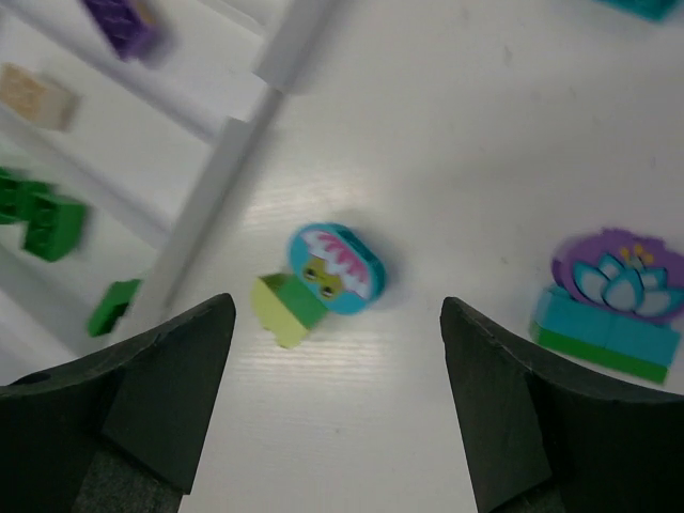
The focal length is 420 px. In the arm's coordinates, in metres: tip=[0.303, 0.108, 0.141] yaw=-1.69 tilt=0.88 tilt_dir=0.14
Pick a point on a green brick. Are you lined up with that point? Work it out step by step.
Green brick: at (293, 293)
Spot straight below the gripper: (403, 275)
Gap right in the image ≈ -0.063 m
Gap up in the image ≈ -0.011 m
Image right, in the arm's axes = (cos(yaw), sin(yaw)) = (cos(-1.69), sin(-1.69)) = (-0.119, -0.993)
Image up, in the arm's axes = (-sin(yaw), cos(yaw)) = (0.993, -0.119)
Move = gap right × image right + gap up × image up = -0.063 × (-0.119, -0.993) + (-0.011) × (0.993, -0.119) = (-0.003, 0.064) m
Goal = tip + move = (0.303, 0.108) + (-0.003, 0.064) = (0.300, 0.172) m
Distance to move = √((-0.003)² + 0.064²) = 0.064 m
Lined up (within 0.02 m)? 0.064 ≥ 0.02, so no
